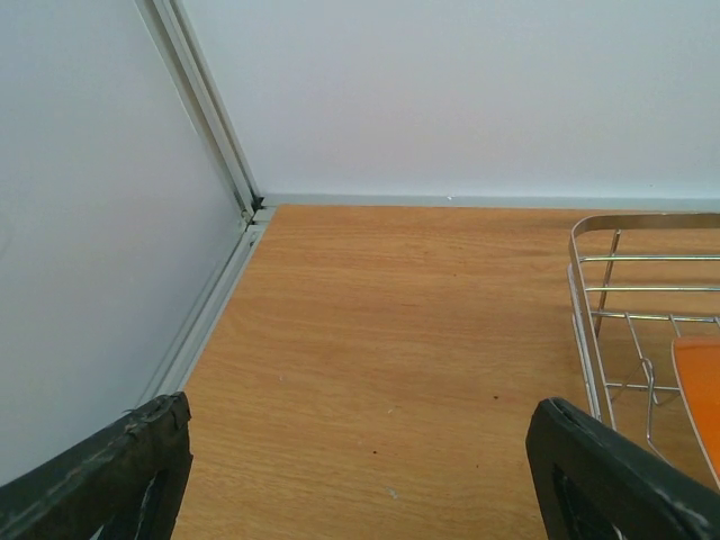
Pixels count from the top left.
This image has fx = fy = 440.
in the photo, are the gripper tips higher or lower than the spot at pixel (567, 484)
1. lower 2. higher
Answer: 2.
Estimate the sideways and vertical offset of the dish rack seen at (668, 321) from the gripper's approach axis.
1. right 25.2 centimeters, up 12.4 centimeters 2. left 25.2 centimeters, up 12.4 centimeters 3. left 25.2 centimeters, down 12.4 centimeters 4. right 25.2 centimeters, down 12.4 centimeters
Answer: 4.
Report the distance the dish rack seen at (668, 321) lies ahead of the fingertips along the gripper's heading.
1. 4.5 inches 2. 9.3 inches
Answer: 2.
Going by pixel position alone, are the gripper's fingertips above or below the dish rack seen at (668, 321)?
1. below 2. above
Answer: 1.
